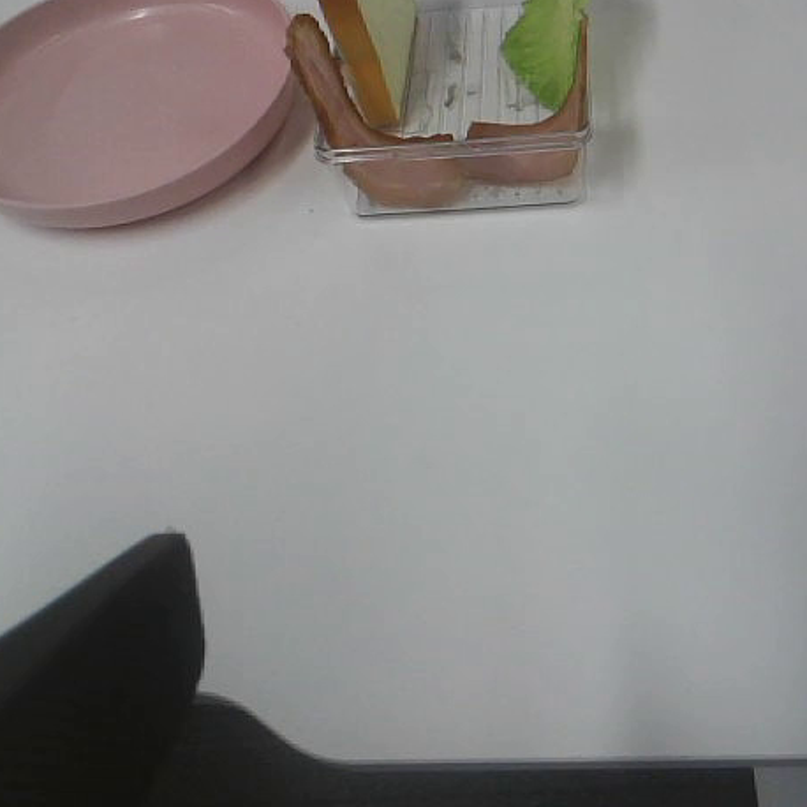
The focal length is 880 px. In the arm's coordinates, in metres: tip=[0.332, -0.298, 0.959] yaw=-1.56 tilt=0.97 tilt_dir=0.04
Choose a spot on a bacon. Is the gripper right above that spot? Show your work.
Bacon: pixel (407, 154)
Where the gripper would land: below the image
Gap right in the image ≈ -0.048 m
Gap up in the image ≈ 0.269 m
Image right, in the arm's axes = (cos(yaw), sin(yaw)) = (cos(-1.56), sin(-1.56)) = (0.011, -1.000)
Image up, in the arm's axes = (-sin(yaw), cos(yaw)) = (1.000, 0.011)
Move = gap right * image right + gap up * image up = -0.048 * (0.011, -1.000) + 0.269 * (1.000, 0.011) = (0.268, 0.051) m
Goal = tip + move = (0.332, -0.298) + (0.268, 0.051) = (0.600, -0.247) m
Length of the move = sqrt(0.268^2 + 0.051^2) = 0.273 m
Lined up (within 0.02 m)? 0.273 >= 0.02, so no
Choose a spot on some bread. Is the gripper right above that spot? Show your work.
Bread: pixel (367, 29)
Where the gripper would land: below the image
Gap right in the image ≈ -0.066 m
Gap up in the image ≈ 0.320 m
Image right, in the arm's axes = (cos(yaw), sin(yaw)) = (cos(-1.56), sin(-1.56)) = (0.011, -1.000)
Image up, in the arm's axes = (-sin(yaw), cos(yaw)) = (1.000, 0.011)
Move = gap right * image right + gap up * image up = -0.066 * (0.011, -1.000) + 0.320 * (1.000, 0.011) = (0.319, 0.070) m
Goal = tip + move = (0.332, -0.298) + (0.319, 0.070) = (0.651, -0.228) m
Length of the move = sqrt(0.319^2 + 0.070^2) = 0.327 m
Lined up (within 0.02 m)? 0.327 >= 0.02, so no
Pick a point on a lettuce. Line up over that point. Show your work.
Lettuce: pixel (547, 29)
Where the gripper would land: below the image
Gap right in the image ≈ 0.020 m
Gap up in the image ≈ 0.342 m
Image right, in the arm's axes = (cos(yaw), sin(yaw)) = (cos(-1.56), sin(-1.56)) = (0.011, -1.000)
Image up, in the arm's axes = (-sin(yaw), cos(yaw)) = (1.000, 0.011)
Move = gap right * image right + gap up * image up = 0.020 * (0.011, -1.000) + 0.342 * (1.000, 0.011) = (0.342, -0.016) m
Goal = tip + move = (0.332, -0.298) + (0.342, -0.016) = (0.674, -0.314) m
Length of the move = sqrt(0.342^2 + (-0.016)^2) = 0.342 m
Lined up to begin with (within 0.02 m)? 0.342 >= 0.02, so no
